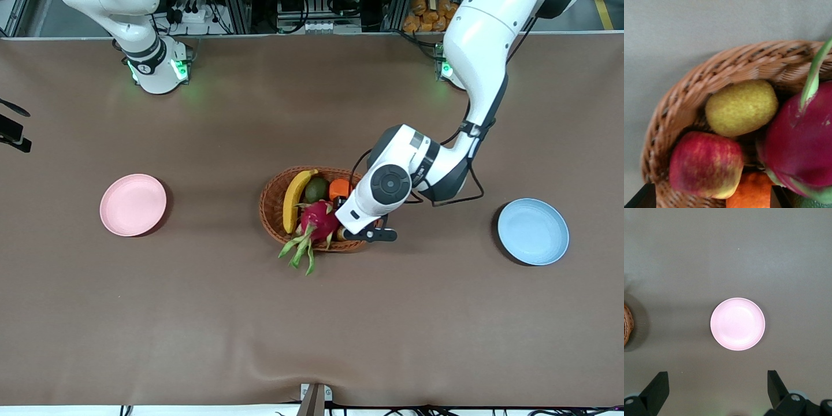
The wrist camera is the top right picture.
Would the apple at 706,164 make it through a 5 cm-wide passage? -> No.
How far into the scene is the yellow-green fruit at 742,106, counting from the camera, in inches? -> 6 in.
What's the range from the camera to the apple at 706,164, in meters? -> 0.17 m.
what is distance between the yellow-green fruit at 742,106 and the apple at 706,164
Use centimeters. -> 6 cm.
